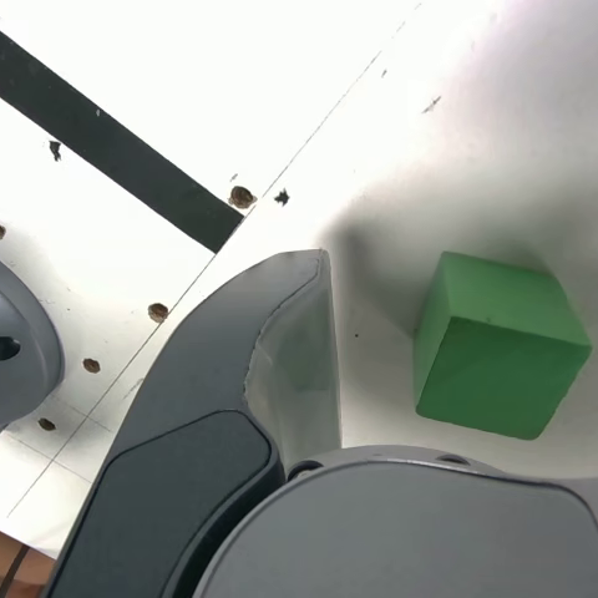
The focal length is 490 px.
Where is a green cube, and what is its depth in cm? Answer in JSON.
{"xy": [500, 345], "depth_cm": 13.6}
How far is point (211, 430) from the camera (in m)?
0.073
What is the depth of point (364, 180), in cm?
15.7
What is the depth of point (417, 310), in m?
0.180
